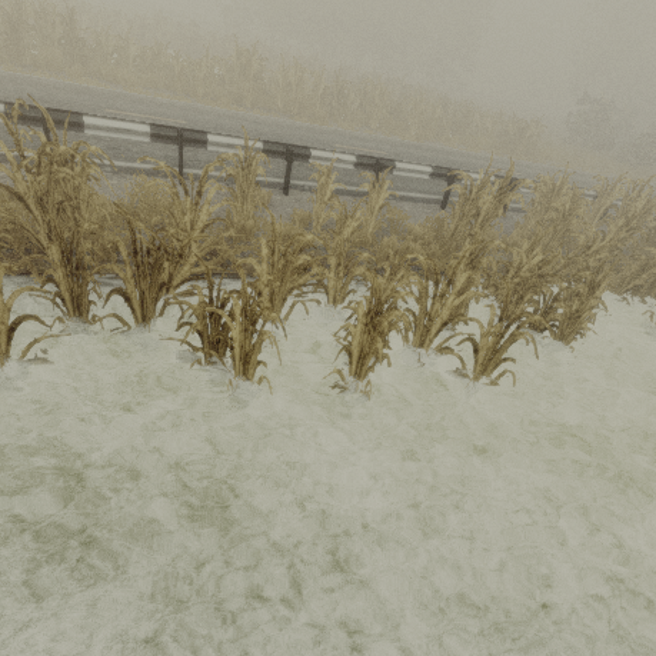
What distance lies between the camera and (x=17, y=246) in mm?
5732

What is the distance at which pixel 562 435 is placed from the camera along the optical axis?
589 cm

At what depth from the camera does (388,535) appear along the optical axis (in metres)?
4.16

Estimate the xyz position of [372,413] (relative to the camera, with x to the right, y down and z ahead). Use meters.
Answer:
(0.57, 1.09, 5.62)

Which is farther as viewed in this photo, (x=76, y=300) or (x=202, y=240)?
(x=202, y=240)

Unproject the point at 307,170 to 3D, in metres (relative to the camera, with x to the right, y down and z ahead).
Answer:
(-0.41, -3.60, 11.03)

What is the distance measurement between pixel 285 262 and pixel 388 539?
3399 millimetres

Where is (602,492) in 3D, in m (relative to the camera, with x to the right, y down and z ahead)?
(3.30, 1.98, 5.09)

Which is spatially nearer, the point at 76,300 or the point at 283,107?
the point at 76,300

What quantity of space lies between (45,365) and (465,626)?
16.7 ft

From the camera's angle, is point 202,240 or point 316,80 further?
point 316,80

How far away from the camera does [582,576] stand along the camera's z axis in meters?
4.08

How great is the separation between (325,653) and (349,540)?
0.97m

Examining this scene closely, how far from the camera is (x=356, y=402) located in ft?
17.4

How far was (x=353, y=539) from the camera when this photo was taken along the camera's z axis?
4.07m

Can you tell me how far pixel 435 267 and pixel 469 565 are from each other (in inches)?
128

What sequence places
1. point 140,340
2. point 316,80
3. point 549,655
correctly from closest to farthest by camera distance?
point 549,655
point 140,340
point 316,80

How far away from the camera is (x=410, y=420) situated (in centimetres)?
563

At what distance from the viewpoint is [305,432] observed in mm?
5153

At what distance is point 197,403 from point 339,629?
9.33ft

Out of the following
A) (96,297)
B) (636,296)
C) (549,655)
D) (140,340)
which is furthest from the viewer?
(636,296)

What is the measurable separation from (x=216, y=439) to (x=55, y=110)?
638 centimetres

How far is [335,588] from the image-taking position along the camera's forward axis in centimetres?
366
